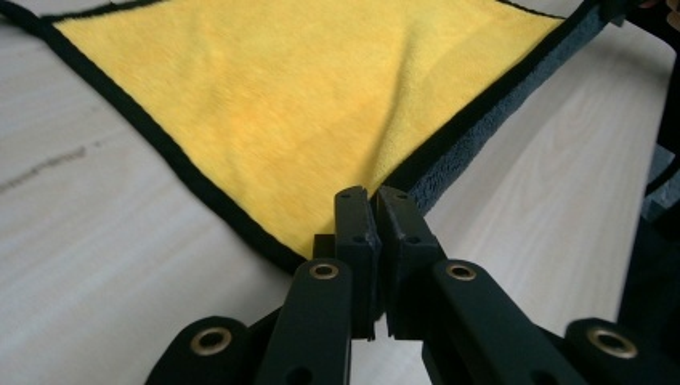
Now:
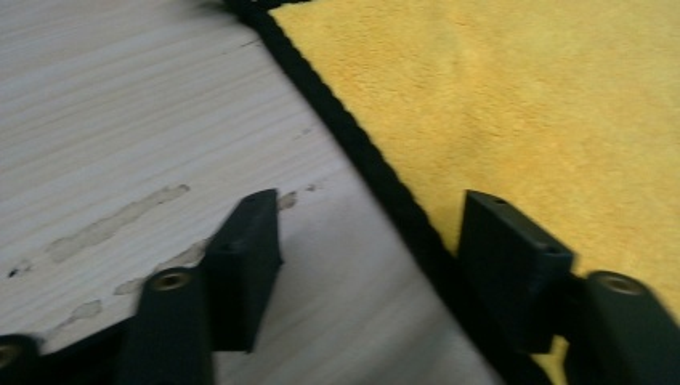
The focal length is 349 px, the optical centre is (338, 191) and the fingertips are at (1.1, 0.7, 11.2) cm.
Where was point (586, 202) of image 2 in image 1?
[280, 132]
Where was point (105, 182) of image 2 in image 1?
out of view
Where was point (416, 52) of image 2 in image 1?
[178, 53]
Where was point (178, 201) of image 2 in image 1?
out of view
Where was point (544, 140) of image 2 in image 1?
[260, 101]
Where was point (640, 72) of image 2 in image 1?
[321, 61]
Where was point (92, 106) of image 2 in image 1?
out of view
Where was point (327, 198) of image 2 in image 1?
[111, 149]
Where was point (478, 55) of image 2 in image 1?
[222, 54]
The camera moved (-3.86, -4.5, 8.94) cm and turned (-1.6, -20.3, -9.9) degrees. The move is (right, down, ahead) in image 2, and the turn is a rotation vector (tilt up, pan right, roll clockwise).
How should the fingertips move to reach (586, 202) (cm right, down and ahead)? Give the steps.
Same point in image 1: (280, 132)
Lens distortion: small
Corrected for the turn = (280, 132) rotated by (1.6, 20.3, 9.9) degrees = (417, 123)
Shift in x = 417 − 586 = -169 px
Pixels from centre = 417 − 338 = 79 px
Depth = (focal length × move right − pixels from centre × move ahead) ÷ shift = (349 × (-3.86) − 79 × 8.94) ÷ (-169) = (-1347.14 − 706.26) ÷ (-169) = -2053.4 ÷ (-169) = 12.2 cm
Right of the camera = (x − centre x) × depth ÷ focal length = (586 − 338) × 12.2 ÷ 349 = 8.7 cm
Down from the camera = (y − centre y) × depth ÷ focal length = (202 − 191) × 12.2 ÷ 349 = 0.4 cm
Offset = (right, down, depth) − fingertips = (8.7, 0.4, 12.2) − (1.1, 0.7, 11.2) = (7.6, -0.3, 1.0) cm
Would closing now pinch that exact spot? no
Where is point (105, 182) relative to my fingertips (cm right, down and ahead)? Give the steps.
Same point in image 1: out of view, so can't triangulate
Depth by eye ≈ 12.2 cm
Right of the camera ≈ -8.3 cm
Down from the camera ≈ -0.3 cm
Offset = (right, down, depth) − fingertips = (-8.3, -0.3, 12.2) − (1.1, 0.7, 11.2) = (-9.4, -1.0, 1.0) cm
Would closing now pinch that exact spot? no
